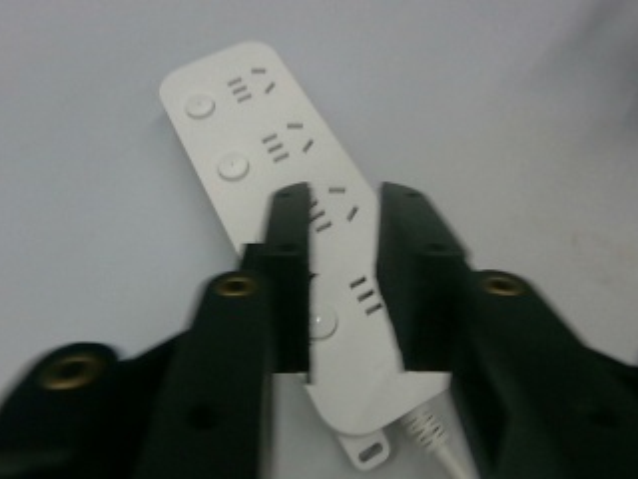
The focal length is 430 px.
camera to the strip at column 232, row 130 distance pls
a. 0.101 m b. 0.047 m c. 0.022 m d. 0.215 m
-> d. 0.215 m
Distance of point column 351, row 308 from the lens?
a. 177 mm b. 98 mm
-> a. 177 mm
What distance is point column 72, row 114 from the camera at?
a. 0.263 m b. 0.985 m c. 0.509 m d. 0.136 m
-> a. 0.263 m
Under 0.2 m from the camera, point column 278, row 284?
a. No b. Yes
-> b. Yes
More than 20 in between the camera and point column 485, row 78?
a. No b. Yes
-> a. No
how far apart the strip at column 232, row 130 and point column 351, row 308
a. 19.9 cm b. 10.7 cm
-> b. 10.7 cm
